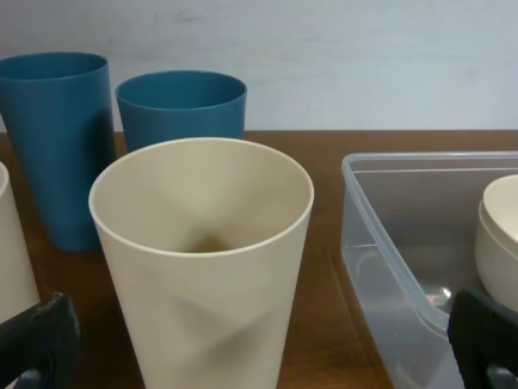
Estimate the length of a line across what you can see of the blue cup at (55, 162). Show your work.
Real size: about 17.9 cm
Edges: (45, 54), (63, 249)
Size in the image = sqrt((63 - 45)^2 + (249 - 54)^2) = 196 px
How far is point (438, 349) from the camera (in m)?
0.208
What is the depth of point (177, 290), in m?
0.140
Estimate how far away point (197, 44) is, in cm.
57.5
